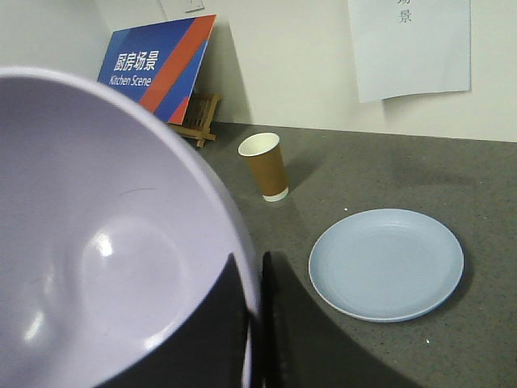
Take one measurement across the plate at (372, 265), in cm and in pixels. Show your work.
Real span ≈ 22.0 cm
Edges: (308, 265), (463, 265)
Span in pixels = 463 - 308 = 155 px
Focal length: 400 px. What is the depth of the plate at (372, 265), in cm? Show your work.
Depth = focal length · real span / span in pixels = 400 · 22.0 / 155 = 56.8 cm
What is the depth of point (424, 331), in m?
0.519
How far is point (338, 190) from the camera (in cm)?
83.0
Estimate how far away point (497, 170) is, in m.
0.730
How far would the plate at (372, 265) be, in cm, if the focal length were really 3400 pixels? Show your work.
Depth = focal length · real span / span in pixels = 3400 · 22.0 / 155 = 482.6 cm
